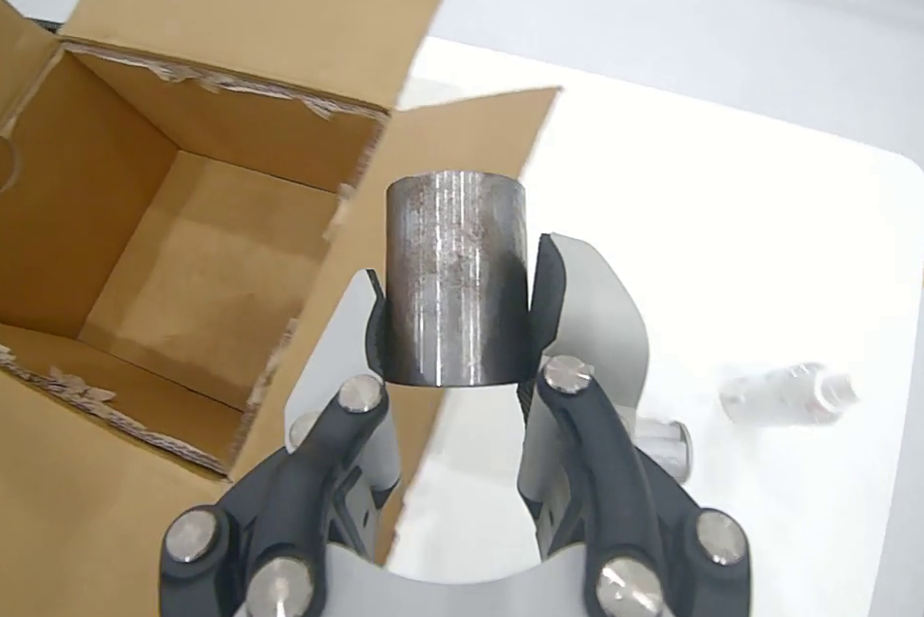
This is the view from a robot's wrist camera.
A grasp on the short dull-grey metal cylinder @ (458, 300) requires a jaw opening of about 0.034 m.
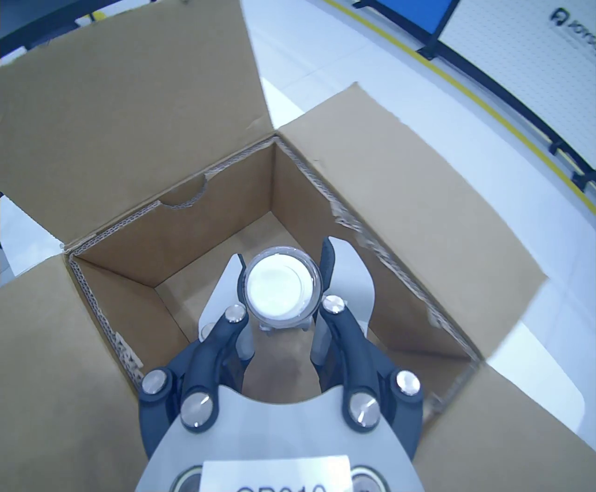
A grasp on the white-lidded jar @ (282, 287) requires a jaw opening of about 0.034 m.
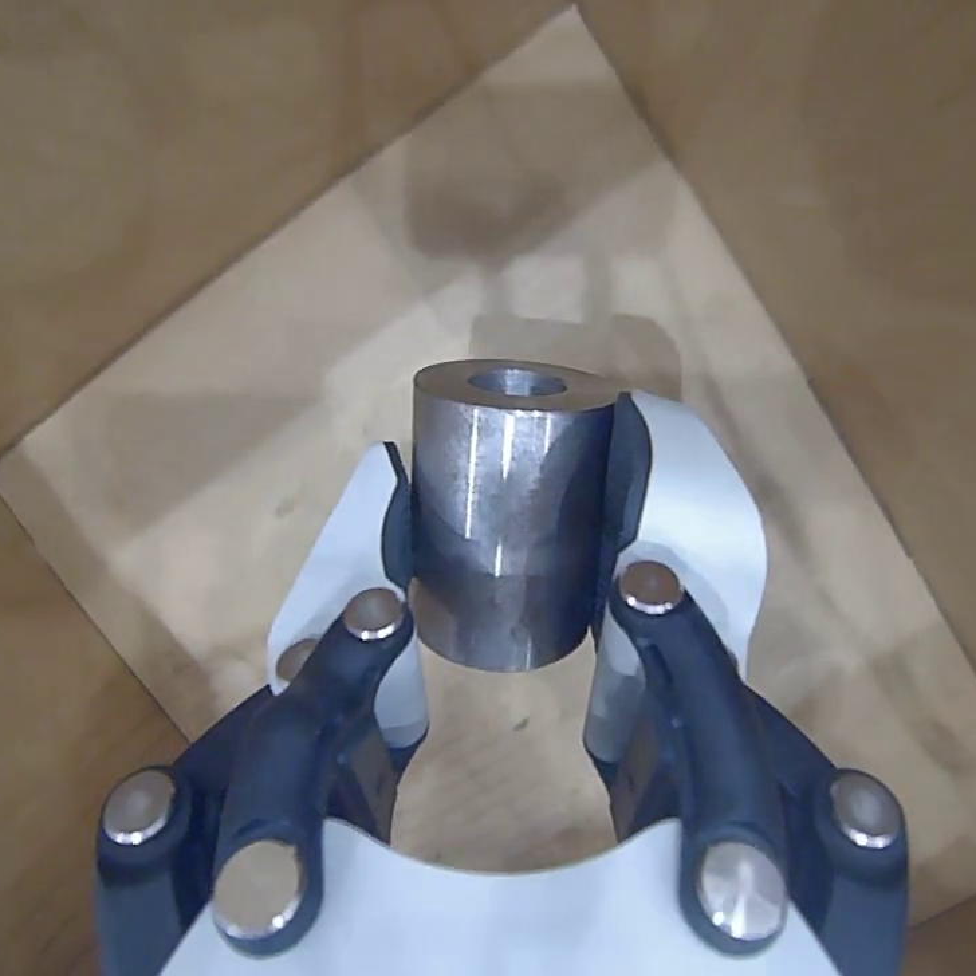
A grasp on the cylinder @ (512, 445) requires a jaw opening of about 0.033 m.
